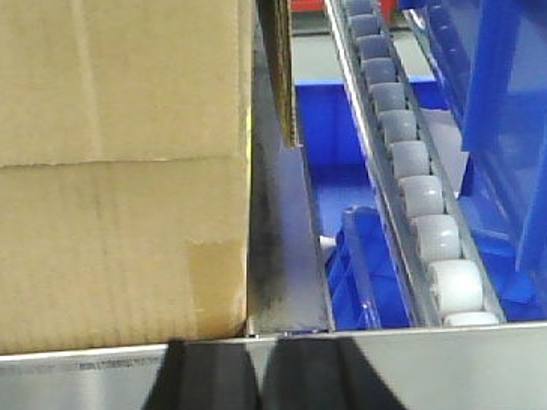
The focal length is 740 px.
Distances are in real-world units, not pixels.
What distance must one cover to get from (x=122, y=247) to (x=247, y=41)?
103 mm

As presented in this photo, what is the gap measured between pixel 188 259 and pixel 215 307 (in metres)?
0.034

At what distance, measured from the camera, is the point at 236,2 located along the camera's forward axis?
21.3 cm

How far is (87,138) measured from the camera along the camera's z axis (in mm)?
234

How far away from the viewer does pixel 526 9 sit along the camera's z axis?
1.163 ft

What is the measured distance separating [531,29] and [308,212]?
0.159 meters

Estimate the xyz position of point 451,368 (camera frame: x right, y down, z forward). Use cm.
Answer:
(8.4, 7.8, 35.6)

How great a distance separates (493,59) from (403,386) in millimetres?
185

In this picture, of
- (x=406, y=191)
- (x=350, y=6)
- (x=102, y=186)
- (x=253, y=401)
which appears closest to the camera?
(x=253, y=401)

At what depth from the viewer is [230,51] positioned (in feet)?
0.728

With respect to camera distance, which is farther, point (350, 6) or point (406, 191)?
point (350, 6)

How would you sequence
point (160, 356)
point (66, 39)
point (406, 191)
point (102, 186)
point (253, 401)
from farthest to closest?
point (406, 191) → point (160, 356) → point (102, 186) → point (66, 39) → point (253, 401)

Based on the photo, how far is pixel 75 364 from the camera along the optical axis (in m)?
0.324

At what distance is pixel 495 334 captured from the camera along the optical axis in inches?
13.70

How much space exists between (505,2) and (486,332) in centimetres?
16.6

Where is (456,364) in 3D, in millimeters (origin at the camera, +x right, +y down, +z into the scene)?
(86, 75, 355)

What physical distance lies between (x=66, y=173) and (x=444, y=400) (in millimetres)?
215

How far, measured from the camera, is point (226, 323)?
1.081 feet

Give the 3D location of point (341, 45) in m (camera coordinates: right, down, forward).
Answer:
(0.056, -0.130, 0.600)

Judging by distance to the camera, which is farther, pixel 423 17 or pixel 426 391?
pixel 423 17

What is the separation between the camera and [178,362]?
10.3cm

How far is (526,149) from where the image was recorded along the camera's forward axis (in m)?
0.385

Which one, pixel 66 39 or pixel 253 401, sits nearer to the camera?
pixel 253 401
